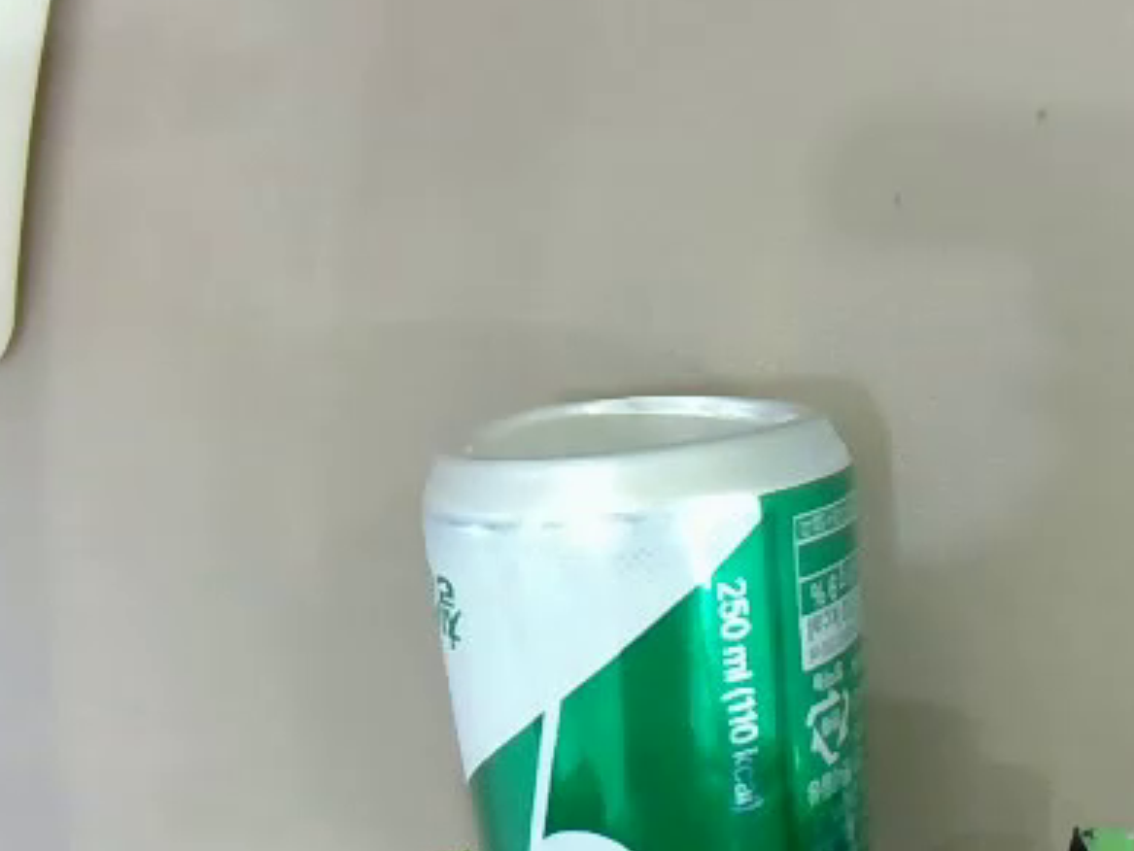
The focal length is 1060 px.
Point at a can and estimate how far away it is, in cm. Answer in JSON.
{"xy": [642, 558], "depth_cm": 10.0}
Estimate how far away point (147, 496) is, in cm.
16.9
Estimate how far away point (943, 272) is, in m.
0.127
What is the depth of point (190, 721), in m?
0.178
